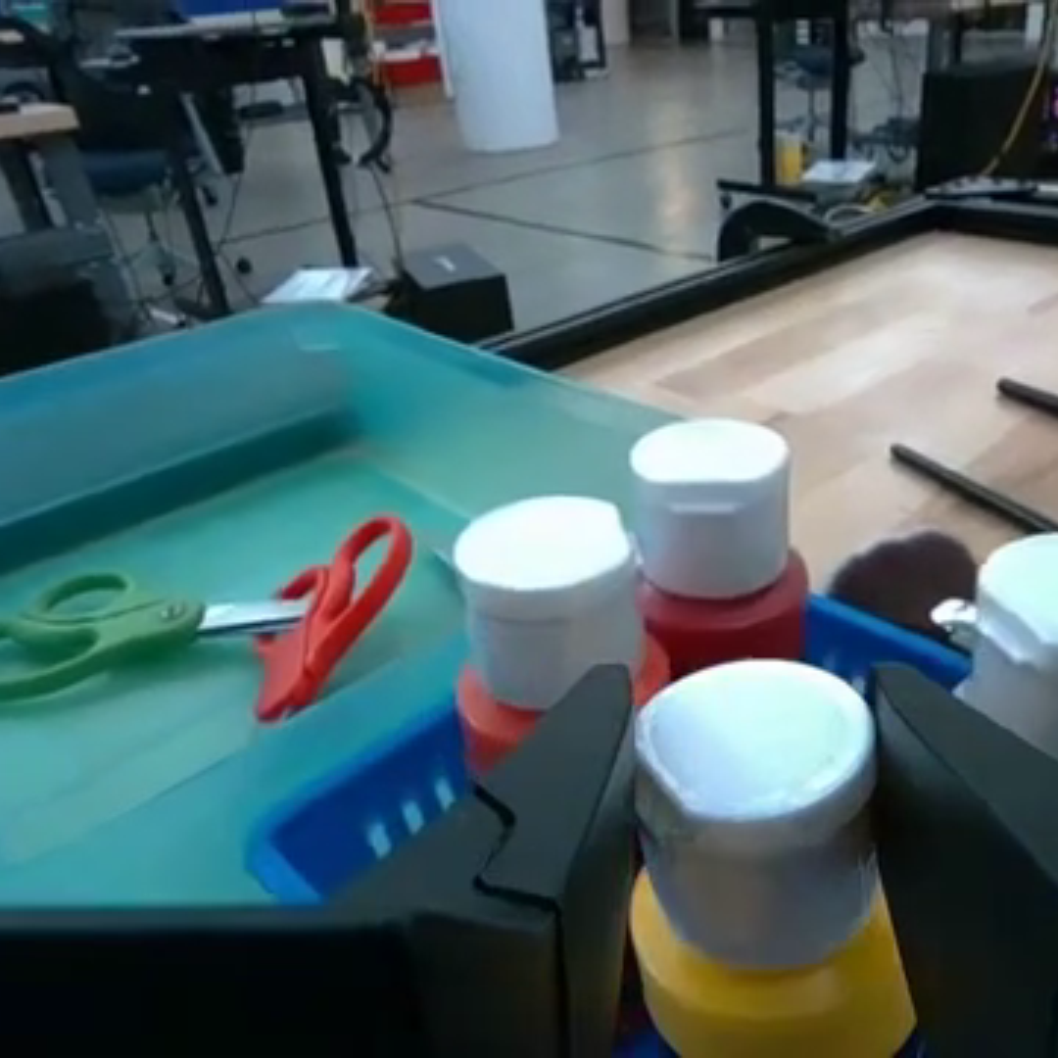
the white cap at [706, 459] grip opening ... 25 millimeters
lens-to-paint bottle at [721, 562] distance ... 155 millimeters
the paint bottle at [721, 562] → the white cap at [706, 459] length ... 17 millimeters
